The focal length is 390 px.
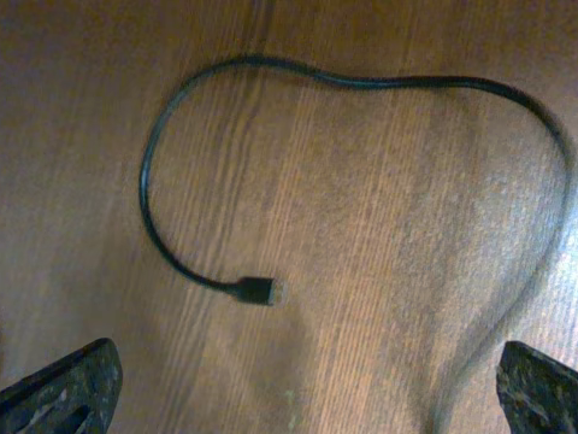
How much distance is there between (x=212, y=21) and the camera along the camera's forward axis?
0.267m

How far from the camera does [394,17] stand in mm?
225

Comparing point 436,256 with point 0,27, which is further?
point 0,27

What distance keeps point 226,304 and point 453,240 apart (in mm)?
135

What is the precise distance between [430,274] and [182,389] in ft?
0.535

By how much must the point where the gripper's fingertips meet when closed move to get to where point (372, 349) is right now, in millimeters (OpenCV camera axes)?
(40, 36, 113)

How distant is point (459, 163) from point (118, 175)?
0.221 metres

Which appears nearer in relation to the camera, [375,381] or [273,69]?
[375,381]

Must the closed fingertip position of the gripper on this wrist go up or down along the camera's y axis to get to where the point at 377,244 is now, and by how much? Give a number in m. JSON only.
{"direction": "up", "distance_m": 0.020}

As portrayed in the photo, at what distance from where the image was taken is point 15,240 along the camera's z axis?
0.300 metres

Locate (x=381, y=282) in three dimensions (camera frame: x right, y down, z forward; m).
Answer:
(0.051, 0.036, 0.210)

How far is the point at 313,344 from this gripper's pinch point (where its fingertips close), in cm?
12.9

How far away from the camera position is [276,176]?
0.779ft

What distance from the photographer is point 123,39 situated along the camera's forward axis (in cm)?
29.0

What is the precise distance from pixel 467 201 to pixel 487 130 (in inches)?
1.56

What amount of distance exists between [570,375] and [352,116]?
181mm

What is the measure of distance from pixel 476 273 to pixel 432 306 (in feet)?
0.092

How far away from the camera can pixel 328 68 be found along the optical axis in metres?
0.235

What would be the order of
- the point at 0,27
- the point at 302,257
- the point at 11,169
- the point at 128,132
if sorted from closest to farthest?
the point at 302,257 → the point at 128,132 → the point at 11,169 → the point at 0,27

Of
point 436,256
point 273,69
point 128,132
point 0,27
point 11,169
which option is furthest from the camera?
point 0,27

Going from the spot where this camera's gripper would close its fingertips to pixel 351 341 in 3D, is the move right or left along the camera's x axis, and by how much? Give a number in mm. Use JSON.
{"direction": "right", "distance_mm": 29}

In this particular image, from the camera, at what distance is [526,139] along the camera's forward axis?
0.638 feet

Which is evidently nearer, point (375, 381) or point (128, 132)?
point (375, 381)

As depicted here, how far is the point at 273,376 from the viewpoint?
224 millimetres

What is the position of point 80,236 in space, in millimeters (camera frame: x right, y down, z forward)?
(-145, 14, 280)

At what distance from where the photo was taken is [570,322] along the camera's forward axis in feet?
0.588

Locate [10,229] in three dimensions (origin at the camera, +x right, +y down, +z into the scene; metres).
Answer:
(-0.209, 0.010, 0.303)
